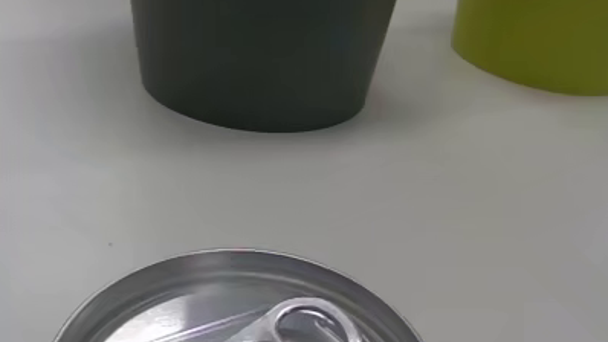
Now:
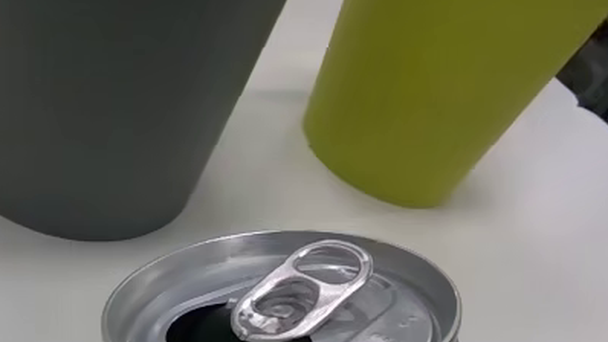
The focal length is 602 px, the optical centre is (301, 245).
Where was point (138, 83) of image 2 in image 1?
out of view
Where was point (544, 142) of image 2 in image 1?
out of view
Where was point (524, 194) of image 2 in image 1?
out of view
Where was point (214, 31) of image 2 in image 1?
out of view
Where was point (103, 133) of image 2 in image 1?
out of view
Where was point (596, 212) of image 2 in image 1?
out of view
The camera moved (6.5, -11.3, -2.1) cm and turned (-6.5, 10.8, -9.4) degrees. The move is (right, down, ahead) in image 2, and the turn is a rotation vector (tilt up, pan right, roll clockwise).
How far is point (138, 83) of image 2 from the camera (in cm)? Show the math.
Match in image 1: out of view, so can't triangulate
Depth ~ 28.6 cm
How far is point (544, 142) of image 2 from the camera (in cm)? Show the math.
Match in image 1: out of view, so can't triangulate
Depth ~ 74.8 cm
